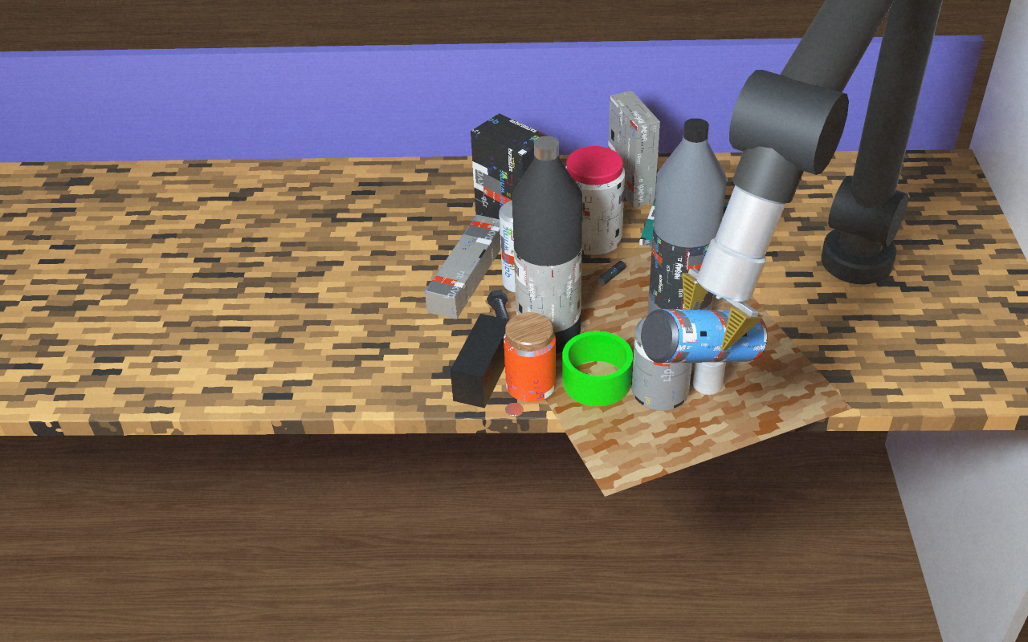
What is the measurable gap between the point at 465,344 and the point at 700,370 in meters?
0.30

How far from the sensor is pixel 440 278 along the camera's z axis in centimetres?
161.2

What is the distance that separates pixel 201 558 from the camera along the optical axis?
7.289 feet

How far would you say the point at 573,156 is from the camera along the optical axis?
64.73 inches

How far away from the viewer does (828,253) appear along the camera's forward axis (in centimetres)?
164.2

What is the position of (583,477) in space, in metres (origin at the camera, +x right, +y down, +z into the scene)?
(0.142, 0.322, 2.344)

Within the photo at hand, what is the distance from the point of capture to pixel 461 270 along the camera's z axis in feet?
5.32

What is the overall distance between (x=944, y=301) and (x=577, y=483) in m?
0.94

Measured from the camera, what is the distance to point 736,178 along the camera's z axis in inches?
42.79

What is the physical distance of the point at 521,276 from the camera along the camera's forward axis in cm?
147.8

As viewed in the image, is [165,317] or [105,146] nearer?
[165,317]

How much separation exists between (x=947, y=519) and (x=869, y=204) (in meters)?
0.73

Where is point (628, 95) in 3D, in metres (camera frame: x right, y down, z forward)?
(0.175, -0.347, 1.752)

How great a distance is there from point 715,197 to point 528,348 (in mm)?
300

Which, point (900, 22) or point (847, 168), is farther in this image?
point (847, 168)

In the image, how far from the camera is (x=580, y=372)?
57.25 inches

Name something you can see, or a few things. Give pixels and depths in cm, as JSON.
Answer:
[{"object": "jar", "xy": [530, 357], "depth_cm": 142.3}, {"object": "box", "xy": [634, 145], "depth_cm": 171.4}]

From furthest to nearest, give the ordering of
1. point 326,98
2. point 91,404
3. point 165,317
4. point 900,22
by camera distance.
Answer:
point 326,98 > point 165,317 > point 91,404 > point 900,22
